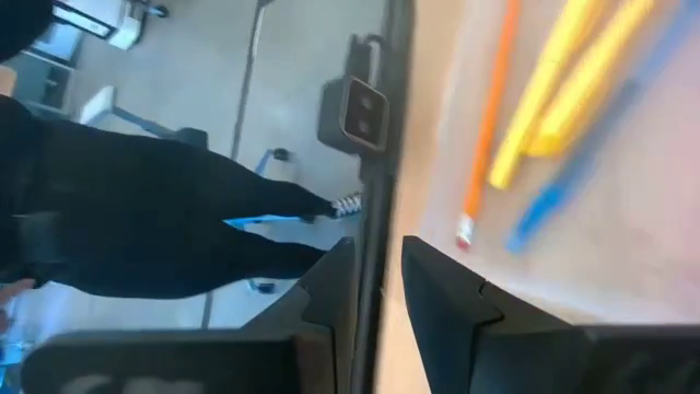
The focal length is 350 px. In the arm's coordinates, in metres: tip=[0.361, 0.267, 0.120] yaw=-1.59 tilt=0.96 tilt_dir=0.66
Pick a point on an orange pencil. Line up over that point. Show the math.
Orange pencil: at (482, 153)
Spot straight below the gripper: (514, 282)
Gap right in the picture ≈ -0.006 m
Gap up in the picture ≈ 0.079 m
Picture right, in the arm's axes = (cos(yaw), sin(yaw)) = (cos(-1.59), sin(-1.59)) = (-0.019, -1.000)
Picture up, in the arm's axes = (-sin(yaw), cos(yaw)) = (1.000, -0.019)
Move = gap right × picture right + gap up × picture up = -0.006 × (-0.019, -1.000) + 0.079 × (1.000, -0.019) = (0.079, 0.004) m
Target = tip + move = (0.361, 0.267) + (0.079, 0.004) = (0.440, 0.271) m
Length of the move = √(0.079² + 0.004²) = 0.079 m
Lined up to begin with (within 0.02 m)? 0.079 ≥ 0.02, so no
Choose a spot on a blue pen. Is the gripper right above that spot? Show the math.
Blue pen: at (555, 196)
Spot straight below the gripper: (514, 282)
Gap right in the picture ≈ 0.029 m
Gap up in the picture ≈ 0.045 m
Picture right, in the arm's axes = (cos(yaw), sin(yaw)) = (cos(-1.59), sin(-1.59)) = (-0.019, -1.000)
Picture up, in the arm's axes = (-sin(yaw), cos(yaw)) = (1.000, -0.019)
Move = gap right × picture right + gap up × picture up = 0.029 × (-0.019, -1.000) + 0.045 × (1.000, -0.019) = (0.044, -0.030) m
Target = tip + move = (0.361, 0.267) + (0.044, -0.030) = (0.405, 0.237) m
Length of the move = √(0.044² + (-0.030)²) = 0.053 m
Lined up (within 0.02 m)? 0.053 ≥ 0.02, so no
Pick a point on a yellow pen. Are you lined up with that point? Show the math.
Yellow pen: at (555, 53)
Spot straight below the gripper: (514, 282)
Gap right in the picture ≈ 0.046 m
Gap up in the picture ≈ 0.120 m
Picture right, in the arm's axes = (cos(yaw), sin(yaw)) = (cos(-1.59), sin(-1.59)) = (-0.019, -1.000)
Picture up, in the arm's axes = (-sin(yaw), cos(yaw)) = (1.000, -0.019)
Move = gap right × picture right + gap up × picture up = 0.046 × (-0.019, -1.000) + 0.120 × (1.000, -0.019) = (0.119, -0.048) m
Target = tip + move = (0.361, 0.267) + (0.119, -0.048) = (0.480, 0.219) m
Length of the move = √(0.119² + (-0.048)²) = 0.128 m
Lined up (within 0.02 m)? 0.128 ≥ 0.02, so no
